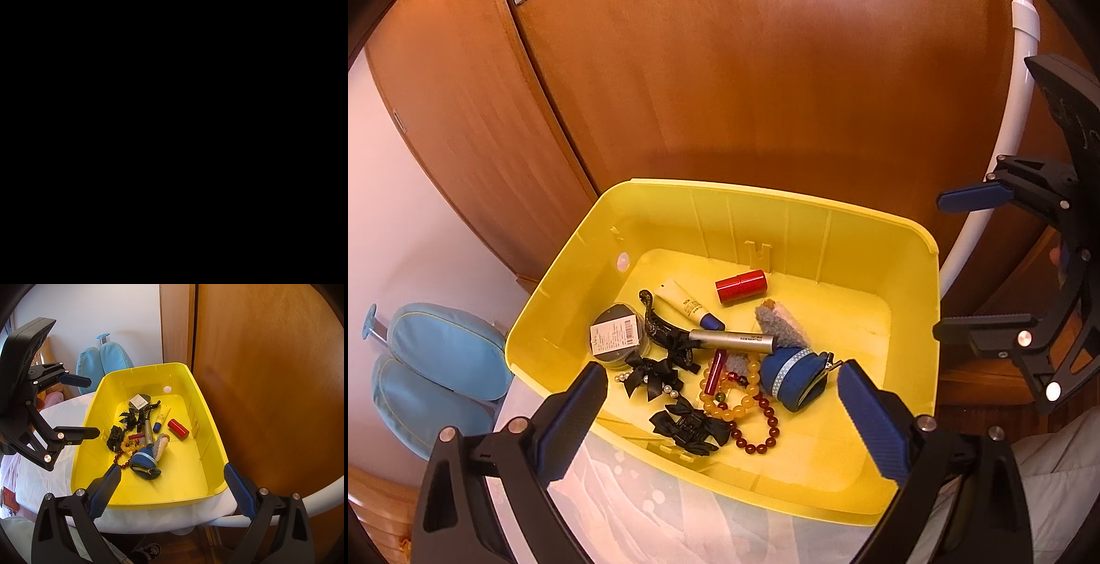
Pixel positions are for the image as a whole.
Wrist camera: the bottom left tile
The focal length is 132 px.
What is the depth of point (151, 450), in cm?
26.1
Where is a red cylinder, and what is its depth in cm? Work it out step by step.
Pixel: (178, 429)
Endpoints: (169, 421), (187, 437)
Size in pixels = √((187 − 169)² + (437 − 421)²) = 24 px
Real size ≈ 5.9 cm
Depth = focal length × real size ÷ size in pixels = 132 × 5.9 ÷ 24 = 32.5 cm
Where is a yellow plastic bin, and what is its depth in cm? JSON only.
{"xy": [193, 387], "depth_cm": 27.6}
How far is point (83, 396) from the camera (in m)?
0.458
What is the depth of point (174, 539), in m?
0.683
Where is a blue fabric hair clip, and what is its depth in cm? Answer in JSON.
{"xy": [142, 463], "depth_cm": 23.3}
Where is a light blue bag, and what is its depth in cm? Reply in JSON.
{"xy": [107, 359], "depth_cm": 71.4}
